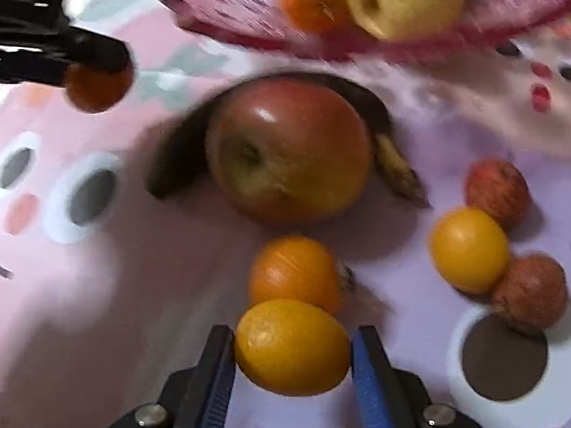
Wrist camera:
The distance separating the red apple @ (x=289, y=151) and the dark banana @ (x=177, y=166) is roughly 8.3cm.
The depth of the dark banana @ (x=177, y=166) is 21.0cm.
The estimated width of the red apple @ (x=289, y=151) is 7.0cm.
